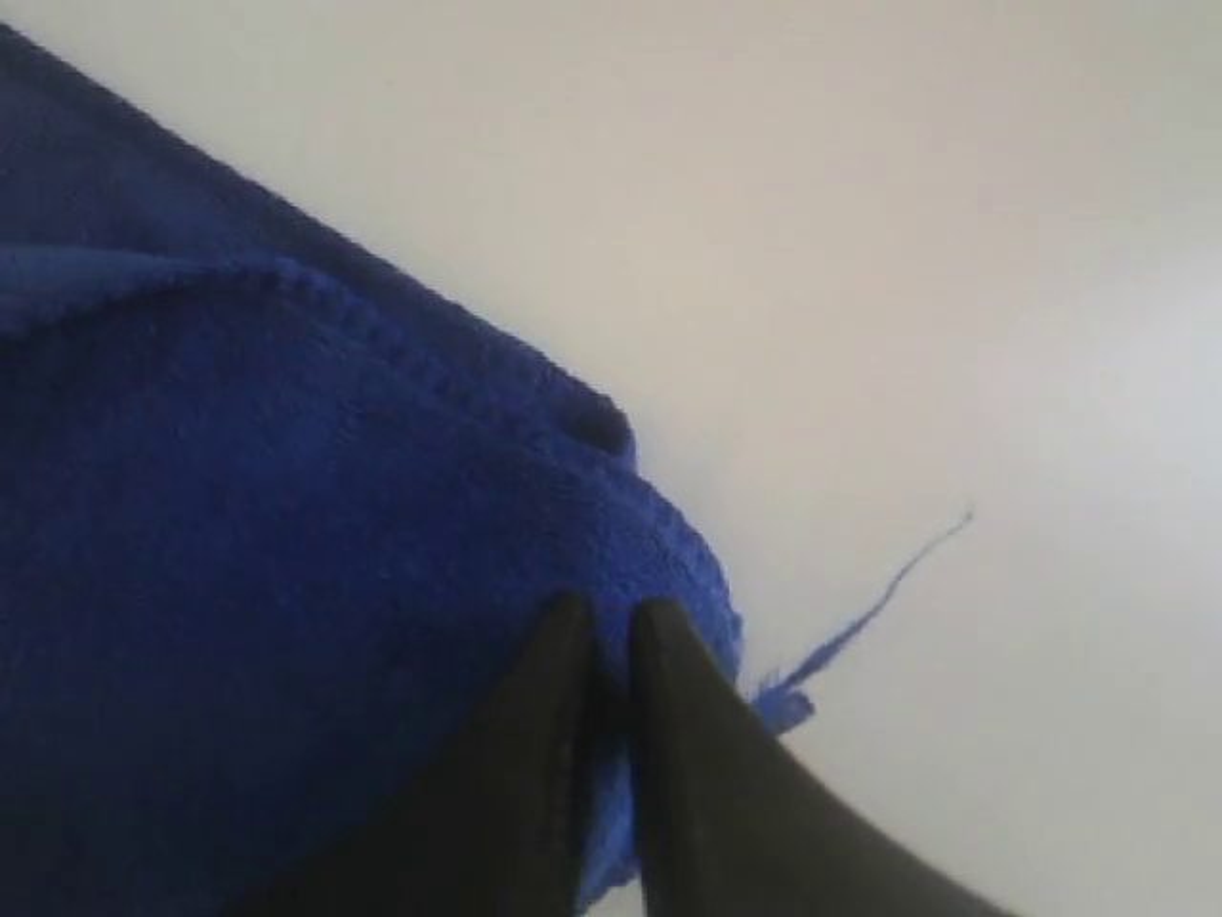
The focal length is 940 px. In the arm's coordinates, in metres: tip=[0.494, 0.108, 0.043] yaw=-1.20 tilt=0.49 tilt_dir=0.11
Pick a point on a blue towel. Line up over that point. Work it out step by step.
Blue towel: at (298, 491)
Spot straight below the gripper: (572, 635)
Error right in the picture ≈ -0.043 m
Error up in the picture ≈ 0.022 m
Picture right, in the arm's axes = (cos(yaw), sin(yaw)) = (cos(-1.20), sin(-1.20)) = (0.362, -0.932)
Picture up, in the arm's axes = (-sin(yaw), cos(yaw)) = (0.932, 0.362)
Move = error right × picture right + error up × picture up = -0.043 × (0.362, -0.932) + 0.022 × (0.932, 0.362) = (0.005, 0.048) m
New position = tip + move = (0.494, 0.108) + (0.005, 0.048) = (0.499, 0.156) m
Length of the move = √(0.005² + 0.048²) = 0.048 m
Already lined up (within 0.02 m)? 0.048 ≥ 0.02, so no
